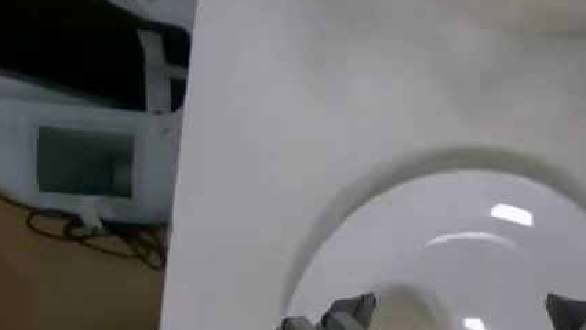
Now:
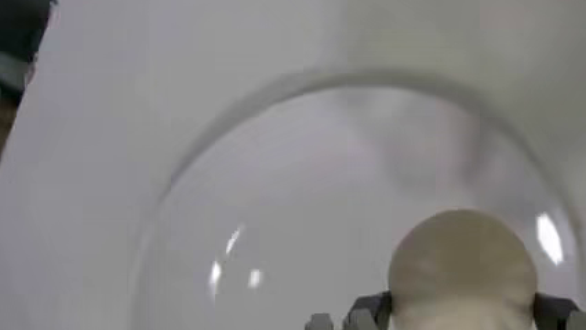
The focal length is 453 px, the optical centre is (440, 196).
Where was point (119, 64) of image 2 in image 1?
[223, 201]
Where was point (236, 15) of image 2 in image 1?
[302, 139]
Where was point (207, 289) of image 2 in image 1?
out of view
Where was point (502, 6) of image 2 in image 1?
[514, 71]
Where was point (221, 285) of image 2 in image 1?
out of view
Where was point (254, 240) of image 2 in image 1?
hidden
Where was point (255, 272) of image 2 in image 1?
out of view
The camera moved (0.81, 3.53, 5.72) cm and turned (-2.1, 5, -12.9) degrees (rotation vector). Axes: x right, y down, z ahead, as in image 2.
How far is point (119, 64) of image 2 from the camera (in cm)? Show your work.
In image 1: (223, 201)
Lens distortion: small
Without the rotation = (223, 201) rotated by (2.1, -5, 12.9) degrees = (178, 129)
Parallax in y = 129 − 64 = 65 px
Pixels from centre = 129 − 196 = -67 px
Depth = (focal length × move down − pixels from centre × move ahead) ÷ parallax = (453 × 3.53 − (-67) × 5.72) ÷ 65 = (1599.09 − (-383.24)) ÷ 65 = 1982.33 ÷ 65 = 30.5 cm
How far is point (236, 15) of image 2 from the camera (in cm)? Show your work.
In image 1: (302, 139)
Lens distortion: small
Without the rotation = (302, 139) rotated by (2.1, -5, 12.9) degrees = (276, 85)
Parallax in y = 85 − 15 = 70 px
Pixels from centre = 85 − 196 = -111 px
Depth = (focal length × move down − pixels from centre × move ahead) ÷ parallax = (453 × 3.53 − (-111) × 5.72) ÷ 70 = (1599.09 − (-634.92)) ÷ 70 = 2234.01 ÷ 70 = 31.9 cm
